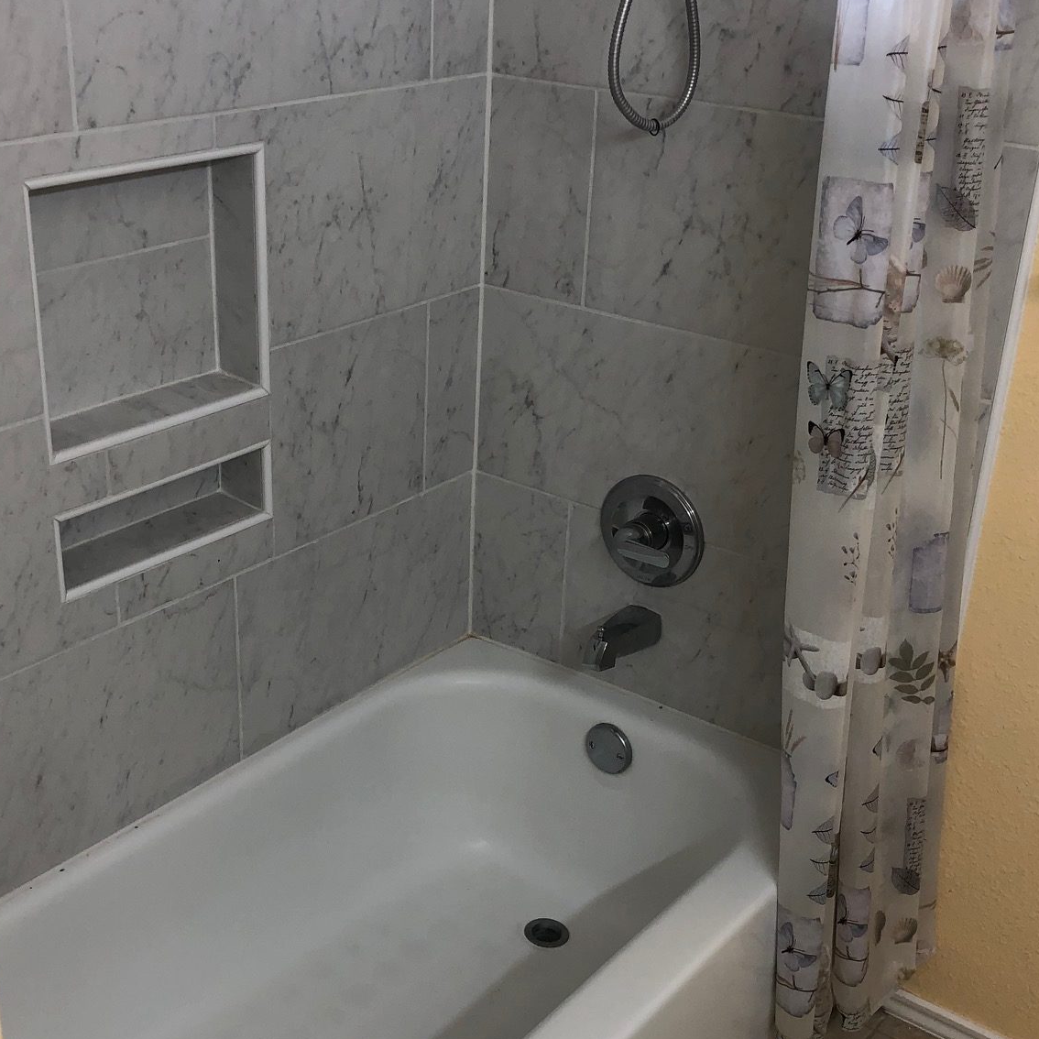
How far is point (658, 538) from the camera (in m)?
2.163
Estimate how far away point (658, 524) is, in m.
2.163
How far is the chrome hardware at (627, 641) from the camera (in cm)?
226.8
